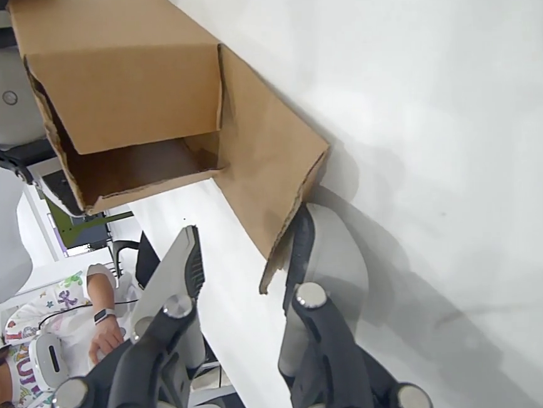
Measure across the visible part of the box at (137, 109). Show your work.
Actual span ≈ 11.0 cm
Edge pixels: (22, 57), (309, 188)
Apparent span = √((309 - 22)² + (188 - 57)²) = 315 px
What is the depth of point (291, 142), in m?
0.110
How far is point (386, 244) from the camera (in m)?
0.093
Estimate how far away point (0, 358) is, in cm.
81.4
